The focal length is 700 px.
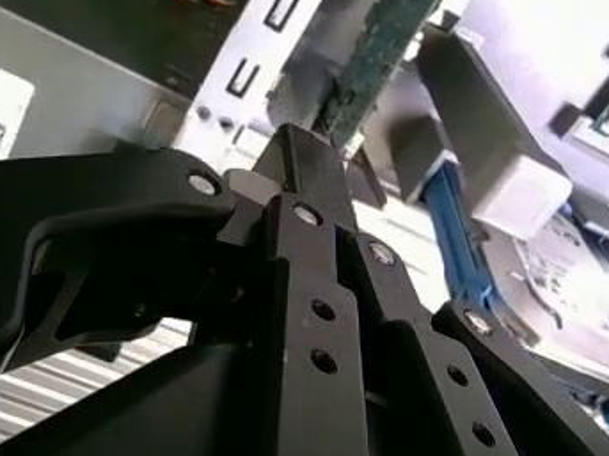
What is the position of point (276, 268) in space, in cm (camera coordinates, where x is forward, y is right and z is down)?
(9.7, -0.4, 0.6)

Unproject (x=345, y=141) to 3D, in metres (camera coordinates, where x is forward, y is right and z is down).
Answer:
(0.303, 0.017, -0.038)

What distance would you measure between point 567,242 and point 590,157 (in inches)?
2.33

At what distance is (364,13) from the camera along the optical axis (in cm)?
34.6

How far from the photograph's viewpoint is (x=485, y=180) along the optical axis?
0.25 meters

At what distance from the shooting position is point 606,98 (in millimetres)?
375

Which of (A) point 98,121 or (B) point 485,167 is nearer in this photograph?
(A) point 98,121

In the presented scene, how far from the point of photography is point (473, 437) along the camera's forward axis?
0.08 m

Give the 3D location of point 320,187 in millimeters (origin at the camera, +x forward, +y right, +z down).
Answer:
(140, 3, -8)

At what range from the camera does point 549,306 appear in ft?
1.00

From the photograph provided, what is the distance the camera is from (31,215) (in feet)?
0.28

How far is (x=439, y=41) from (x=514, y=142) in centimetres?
12.3

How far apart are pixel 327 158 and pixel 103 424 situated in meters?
0.09

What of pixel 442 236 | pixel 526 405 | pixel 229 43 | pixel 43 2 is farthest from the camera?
pixel 442 236

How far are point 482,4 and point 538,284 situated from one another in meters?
0.14

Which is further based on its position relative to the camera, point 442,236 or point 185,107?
point 442,236

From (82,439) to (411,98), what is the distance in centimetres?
33.0

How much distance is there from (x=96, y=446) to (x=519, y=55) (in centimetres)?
34.1

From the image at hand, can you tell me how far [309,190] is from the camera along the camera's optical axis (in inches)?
5.39

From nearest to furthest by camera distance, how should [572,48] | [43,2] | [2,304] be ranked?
[2,304]
[43,2]
[572,48]

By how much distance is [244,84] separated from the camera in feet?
0.63

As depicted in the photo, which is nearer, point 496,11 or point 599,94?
point 496,11

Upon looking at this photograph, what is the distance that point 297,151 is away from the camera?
0.15 metres
